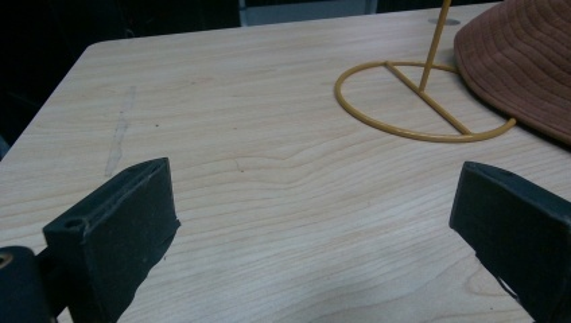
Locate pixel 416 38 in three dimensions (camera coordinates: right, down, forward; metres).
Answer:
(0.188, -0.177, 0.417)

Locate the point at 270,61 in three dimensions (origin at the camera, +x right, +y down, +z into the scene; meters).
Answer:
(-0.019, -0.125, 0.363)

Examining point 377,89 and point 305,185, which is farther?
point 377,89

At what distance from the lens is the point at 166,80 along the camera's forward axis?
0.327 meters

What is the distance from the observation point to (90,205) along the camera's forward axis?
0.203 feet

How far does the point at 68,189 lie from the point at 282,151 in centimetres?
14.6

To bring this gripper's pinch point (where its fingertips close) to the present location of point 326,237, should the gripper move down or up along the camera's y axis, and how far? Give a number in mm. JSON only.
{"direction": "down", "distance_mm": 33}

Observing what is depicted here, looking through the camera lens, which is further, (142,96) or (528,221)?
(142,96)

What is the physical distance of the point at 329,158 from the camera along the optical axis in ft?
0.691

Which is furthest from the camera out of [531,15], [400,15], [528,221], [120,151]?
[400,15]

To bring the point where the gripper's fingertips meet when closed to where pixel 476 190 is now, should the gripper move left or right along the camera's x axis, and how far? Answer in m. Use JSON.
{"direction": "right", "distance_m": 0.043}

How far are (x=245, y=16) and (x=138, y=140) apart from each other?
1596 millimetres

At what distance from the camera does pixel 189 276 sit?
0.461 feet

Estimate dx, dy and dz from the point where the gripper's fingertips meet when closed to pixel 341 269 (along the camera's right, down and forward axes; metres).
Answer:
(0.017, 0.045, 0.028)

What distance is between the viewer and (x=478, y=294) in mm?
130

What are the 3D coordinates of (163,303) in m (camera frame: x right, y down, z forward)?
(-0.055, 0.064, 0.130)

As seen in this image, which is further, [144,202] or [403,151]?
[403,151]

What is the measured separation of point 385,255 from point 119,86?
0.313 m

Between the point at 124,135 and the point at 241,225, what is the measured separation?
145 mm

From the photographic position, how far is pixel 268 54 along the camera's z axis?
379 millimetres

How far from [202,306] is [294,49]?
34.6cm

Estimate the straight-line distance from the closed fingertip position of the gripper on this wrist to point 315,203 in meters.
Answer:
0.066

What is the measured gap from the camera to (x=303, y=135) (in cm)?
23.4

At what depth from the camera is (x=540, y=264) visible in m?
0.065

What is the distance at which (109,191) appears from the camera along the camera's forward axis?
67mm

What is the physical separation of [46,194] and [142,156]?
62mm

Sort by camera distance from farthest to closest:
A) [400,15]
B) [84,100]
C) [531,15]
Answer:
1. [400,15]
2. [84,100]
3. [531,15]
